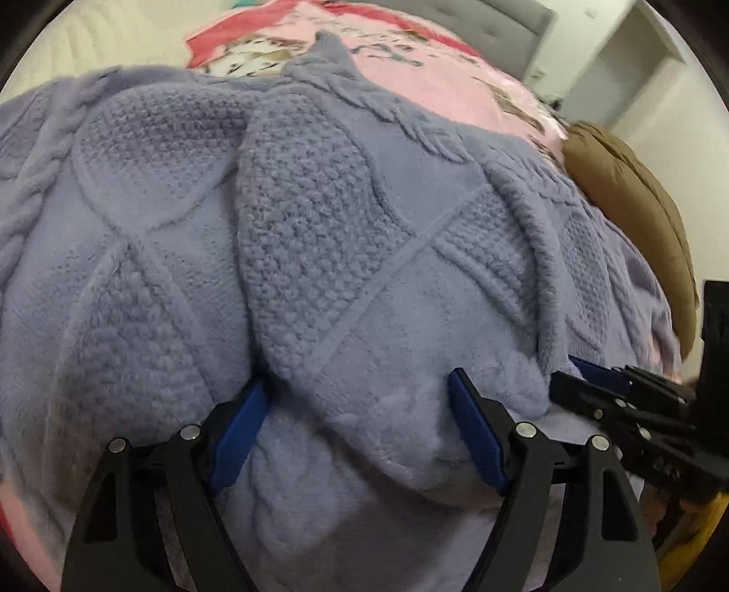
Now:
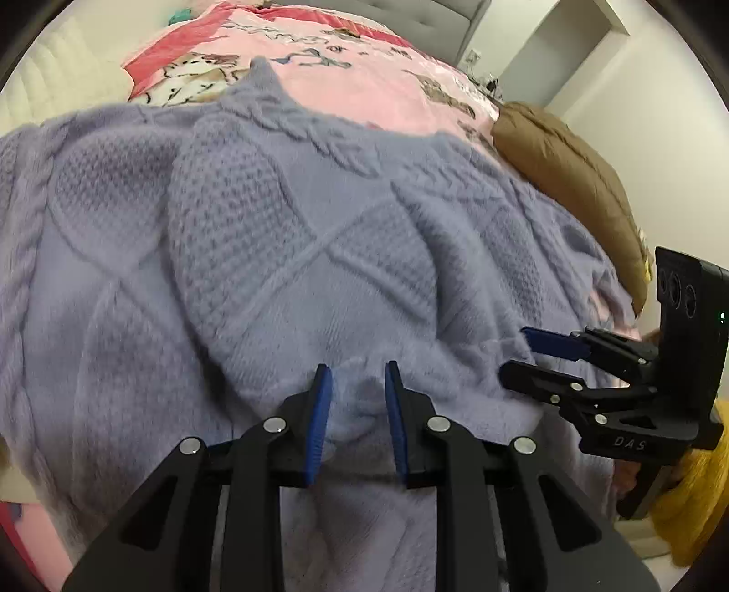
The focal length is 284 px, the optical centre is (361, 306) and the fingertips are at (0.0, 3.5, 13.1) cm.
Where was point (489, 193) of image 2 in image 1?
[565, 195]
